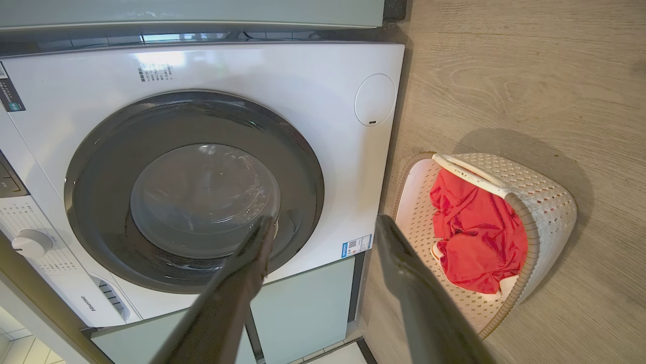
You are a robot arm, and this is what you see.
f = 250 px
Distance of point x=438, y=112 from the lens?
A) 81.6 centimetres
B) 190.5 centimetres
C) 53.4 centimetres
D) 124.7 centimetres
C
How much distance separates the camera from point x=498, y=248?
A) 39.2 centimetres
B) 22.9 centimetres
A
From where the camera is, is point x=424, y=91 the more distant one compared to point x=51, y=157?
A) No
B) Yes
B
Give the 3D distance separating point x=90, y=42 and point x=141, y=38.
A) 11.9 centimetres
B) 7.4 centimetres
C) 19.2 centimetres
B
